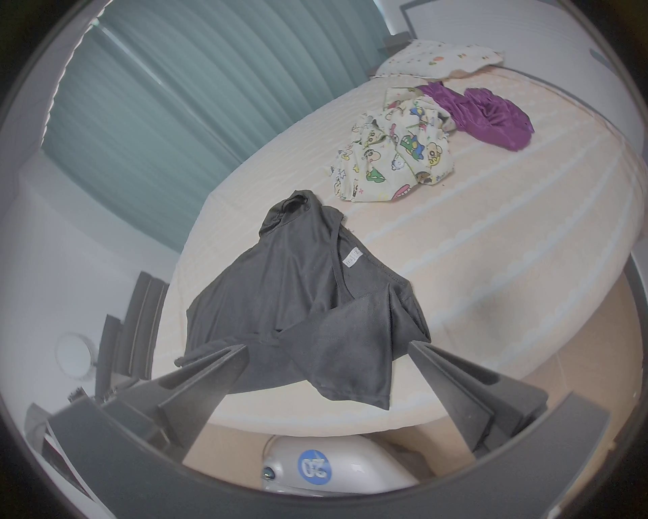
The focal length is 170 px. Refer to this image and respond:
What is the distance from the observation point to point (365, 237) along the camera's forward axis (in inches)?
11.07

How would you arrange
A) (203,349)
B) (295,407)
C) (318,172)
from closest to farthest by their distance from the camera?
(295,407), (203,349), (318,172)

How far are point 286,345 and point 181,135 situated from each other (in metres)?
1.907

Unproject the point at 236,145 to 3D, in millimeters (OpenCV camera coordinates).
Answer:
(-771, -1014, 1282)

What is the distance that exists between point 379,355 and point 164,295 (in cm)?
262.7

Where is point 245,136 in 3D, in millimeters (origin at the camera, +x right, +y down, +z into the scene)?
(-671, -1067, 1237)

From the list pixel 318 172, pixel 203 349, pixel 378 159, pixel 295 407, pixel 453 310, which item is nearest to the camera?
pixel 453 310

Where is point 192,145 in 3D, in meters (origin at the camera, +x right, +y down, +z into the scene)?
(-1.186, -1.034, 1.170)

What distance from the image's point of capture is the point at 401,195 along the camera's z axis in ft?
0.927

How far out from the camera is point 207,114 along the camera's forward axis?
3.282 feet

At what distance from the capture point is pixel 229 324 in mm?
347

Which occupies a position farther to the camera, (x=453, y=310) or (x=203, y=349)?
(x=203, y=349)

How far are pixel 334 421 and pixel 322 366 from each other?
79 mm

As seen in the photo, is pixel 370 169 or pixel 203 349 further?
pixel 203 349

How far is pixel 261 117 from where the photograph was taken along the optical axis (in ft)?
3.750

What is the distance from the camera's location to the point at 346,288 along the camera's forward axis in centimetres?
25.5

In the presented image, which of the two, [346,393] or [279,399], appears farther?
[279,399]

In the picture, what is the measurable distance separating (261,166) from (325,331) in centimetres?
89.4

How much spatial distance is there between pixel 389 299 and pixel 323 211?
0.720 ft

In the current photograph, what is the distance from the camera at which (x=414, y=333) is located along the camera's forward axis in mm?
173

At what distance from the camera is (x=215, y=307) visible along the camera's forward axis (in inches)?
15.80

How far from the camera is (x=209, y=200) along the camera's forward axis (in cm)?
117.9

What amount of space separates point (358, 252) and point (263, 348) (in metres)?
0.222
